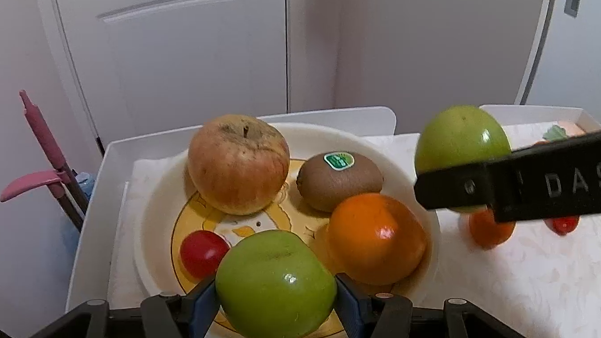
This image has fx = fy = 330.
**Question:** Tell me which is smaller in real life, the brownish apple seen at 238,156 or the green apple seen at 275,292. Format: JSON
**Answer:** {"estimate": "green apple"}

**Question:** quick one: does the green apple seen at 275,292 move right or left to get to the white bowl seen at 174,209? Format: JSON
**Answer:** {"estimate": "left"}

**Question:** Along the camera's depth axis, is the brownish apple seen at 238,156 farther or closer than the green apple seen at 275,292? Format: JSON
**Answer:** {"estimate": "farther"}

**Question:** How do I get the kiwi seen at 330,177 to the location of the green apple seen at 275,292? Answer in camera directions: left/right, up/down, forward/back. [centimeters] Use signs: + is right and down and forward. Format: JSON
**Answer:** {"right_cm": -4, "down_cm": 5, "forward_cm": -10}

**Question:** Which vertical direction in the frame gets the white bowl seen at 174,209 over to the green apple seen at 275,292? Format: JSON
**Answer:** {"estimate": "down"}

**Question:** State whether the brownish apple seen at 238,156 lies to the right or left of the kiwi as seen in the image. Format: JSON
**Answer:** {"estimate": "left"}

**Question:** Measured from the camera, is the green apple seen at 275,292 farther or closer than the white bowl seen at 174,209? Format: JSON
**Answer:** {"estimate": "closer"}

